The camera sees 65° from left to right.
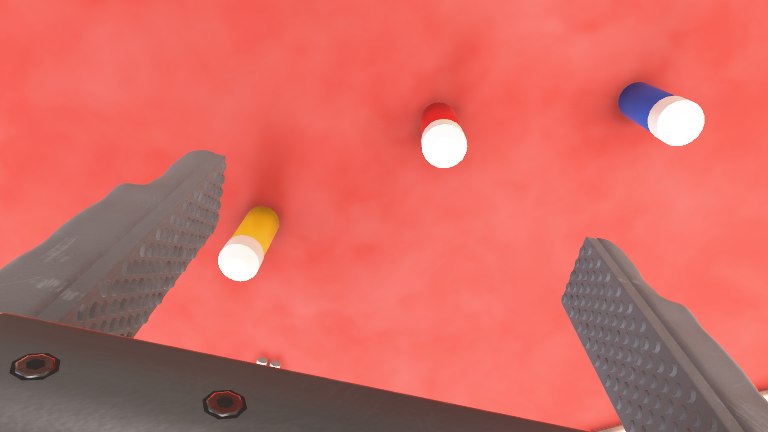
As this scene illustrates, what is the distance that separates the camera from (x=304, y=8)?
0.283 m

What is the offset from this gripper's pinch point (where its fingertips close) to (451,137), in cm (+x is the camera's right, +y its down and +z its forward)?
(2.3, -3.7, 6.2)

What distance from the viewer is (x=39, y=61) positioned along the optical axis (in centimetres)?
29.6

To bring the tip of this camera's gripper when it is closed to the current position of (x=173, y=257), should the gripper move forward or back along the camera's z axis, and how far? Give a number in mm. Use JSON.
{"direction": "back", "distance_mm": 41}

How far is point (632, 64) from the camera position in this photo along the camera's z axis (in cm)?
28.7

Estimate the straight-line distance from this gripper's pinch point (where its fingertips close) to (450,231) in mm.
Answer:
140

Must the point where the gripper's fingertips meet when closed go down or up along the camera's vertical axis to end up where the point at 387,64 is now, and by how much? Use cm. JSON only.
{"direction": "up", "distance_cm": 7.8}

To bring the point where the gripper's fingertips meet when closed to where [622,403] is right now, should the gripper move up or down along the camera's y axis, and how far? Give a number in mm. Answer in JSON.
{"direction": "down", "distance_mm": 39}

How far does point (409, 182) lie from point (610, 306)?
168mm

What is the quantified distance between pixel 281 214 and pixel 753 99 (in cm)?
24.2

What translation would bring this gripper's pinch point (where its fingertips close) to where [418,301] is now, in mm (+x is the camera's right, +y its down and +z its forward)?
(14, 43, 152)

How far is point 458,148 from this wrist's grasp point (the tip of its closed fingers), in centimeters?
7.6

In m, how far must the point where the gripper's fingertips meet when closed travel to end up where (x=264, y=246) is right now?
0.122

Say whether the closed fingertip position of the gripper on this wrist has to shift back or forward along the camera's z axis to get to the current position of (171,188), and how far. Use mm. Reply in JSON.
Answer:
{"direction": "back", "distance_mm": 41}

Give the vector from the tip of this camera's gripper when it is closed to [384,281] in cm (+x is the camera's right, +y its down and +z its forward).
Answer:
(-0.5, 3.2, 14.9)

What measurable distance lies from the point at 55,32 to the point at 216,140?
0.090 m

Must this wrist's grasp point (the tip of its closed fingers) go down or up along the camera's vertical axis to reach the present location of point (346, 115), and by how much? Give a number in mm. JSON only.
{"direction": "up", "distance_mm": 55}

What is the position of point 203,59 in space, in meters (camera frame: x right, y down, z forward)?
(-0.088, -0.076, 0.293)

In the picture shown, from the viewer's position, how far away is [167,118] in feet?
0.999

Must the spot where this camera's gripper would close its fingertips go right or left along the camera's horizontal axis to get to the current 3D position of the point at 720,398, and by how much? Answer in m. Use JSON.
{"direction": "right", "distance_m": 0.058}
